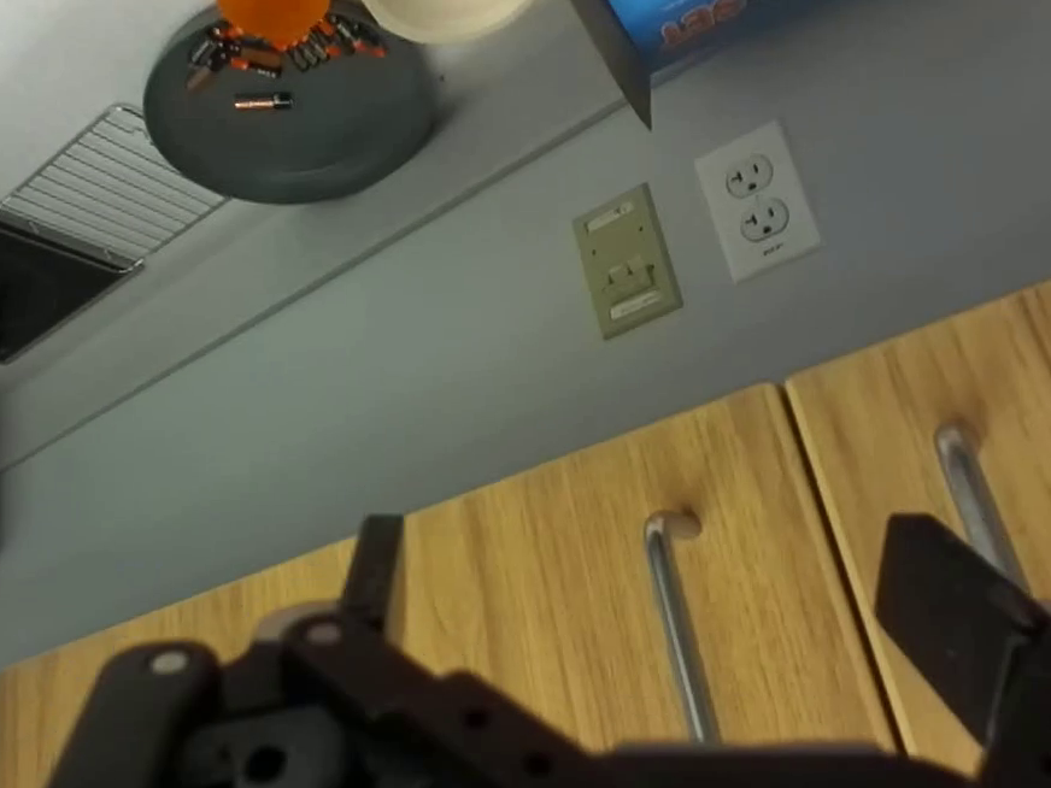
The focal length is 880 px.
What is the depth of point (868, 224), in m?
0.62
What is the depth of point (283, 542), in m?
0.89
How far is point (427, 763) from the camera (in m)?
0.09
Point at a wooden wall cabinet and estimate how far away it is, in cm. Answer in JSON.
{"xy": [558, 604], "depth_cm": 29.2}
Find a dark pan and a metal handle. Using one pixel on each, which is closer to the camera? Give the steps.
Dark pan: pixel (293, 121), depth ≈ 82.1 cm
Metal handle: pixel (681, 628), depth ≈ 25.9 cm
Depths: 25.9 < 82.1
Answer: metal handle
